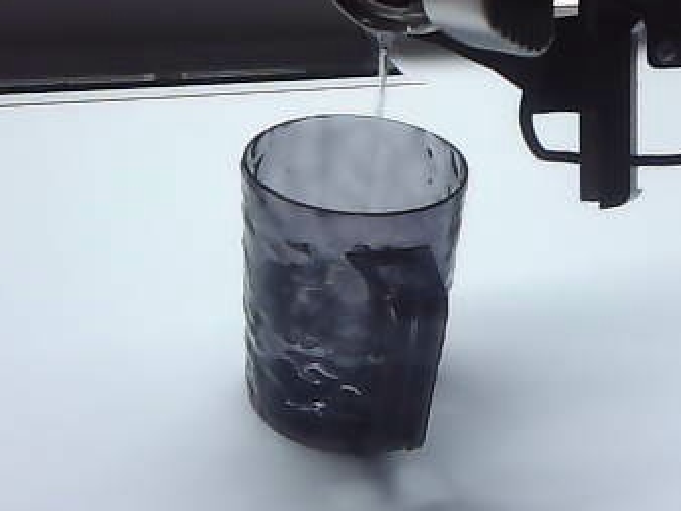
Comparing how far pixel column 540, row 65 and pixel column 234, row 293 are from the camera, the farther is pixel column 234, row 293.
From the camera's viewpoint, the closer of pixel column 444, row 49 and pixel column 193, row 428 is pixel column 193, row 428.
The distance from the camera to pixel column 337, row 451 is 13 inches.
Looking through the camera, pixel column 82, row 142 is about 21 inches away.
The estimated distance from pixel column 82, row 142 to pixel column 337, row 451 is 11 inches.
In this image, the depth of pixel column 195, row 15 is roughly 26 inches.
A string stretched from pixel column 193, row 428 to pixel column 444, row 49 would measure 17 inches.
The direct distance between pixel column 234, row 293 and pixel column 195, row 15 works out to 12 inches.
